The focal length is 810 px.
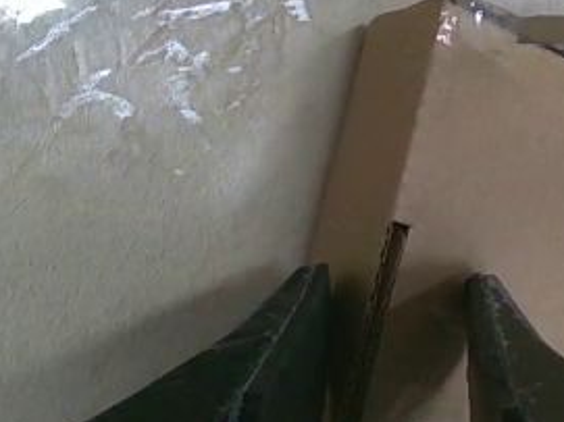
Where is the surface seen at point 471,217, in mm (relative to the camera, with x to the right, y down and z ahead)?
(35, 1, 146)

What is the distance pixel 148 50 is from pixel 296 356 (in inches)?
2.80

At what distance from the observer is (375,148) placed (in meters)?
0.152

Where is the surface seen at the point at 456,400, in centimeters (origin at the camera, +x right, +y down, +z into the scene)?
(3.3, 3.5, 15.1)

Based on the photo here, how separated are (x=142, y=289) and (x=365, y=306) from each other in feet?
0.140

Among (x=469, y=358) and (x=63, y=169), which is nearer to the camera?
(x=469, y=358)

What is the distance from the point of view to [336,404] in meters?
0.145

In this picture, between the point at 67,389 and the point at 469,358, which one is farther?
the point at 67,389

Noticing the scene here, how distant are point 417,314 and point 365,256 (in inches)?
0.55

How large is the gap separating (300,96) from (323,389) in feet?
0.199

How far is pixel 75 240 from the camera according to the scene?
0.507 feet

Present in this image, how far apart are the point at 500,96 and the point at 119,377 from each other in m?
0.087

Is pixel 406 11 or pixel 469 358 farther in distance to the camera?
pixel 406 11

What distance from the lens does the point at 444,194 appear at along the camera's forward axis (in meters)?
0.144

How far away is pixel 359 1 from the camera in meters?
0.168

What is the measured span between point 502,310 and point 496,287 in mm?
13

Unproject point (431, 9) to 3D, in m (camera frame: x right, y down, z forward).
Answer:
(0.027, -0.037, 0.144)

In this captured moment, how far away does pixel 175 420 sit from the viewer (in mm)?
86

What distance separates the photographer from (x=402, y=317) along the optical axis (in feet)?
0.471

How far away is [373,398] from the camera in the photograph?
144mm

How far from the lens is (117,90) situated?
15.4 centimetres
